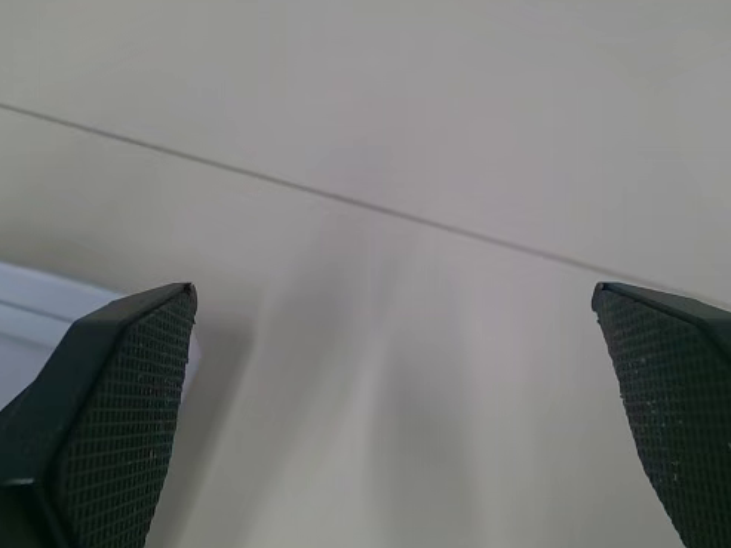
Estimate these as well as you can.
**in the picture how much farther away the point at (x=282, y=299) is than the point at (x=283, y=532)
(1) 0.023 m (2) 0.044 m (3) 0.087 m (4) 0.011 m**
2

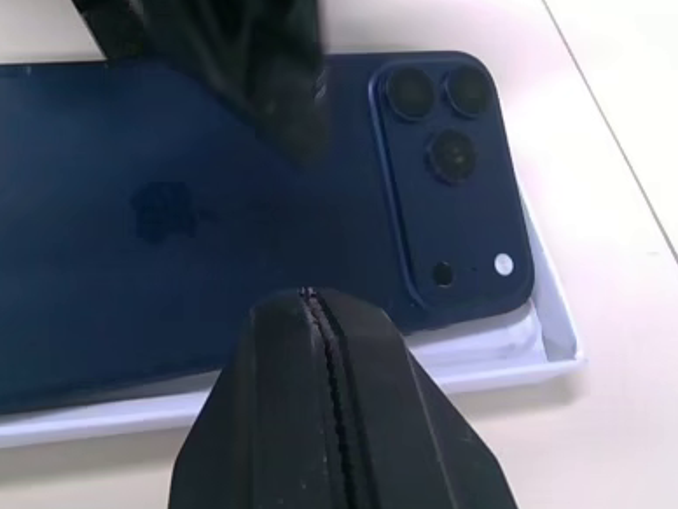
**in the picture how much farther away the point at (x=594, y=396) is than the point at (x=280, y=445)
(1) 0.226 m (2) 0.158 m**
2

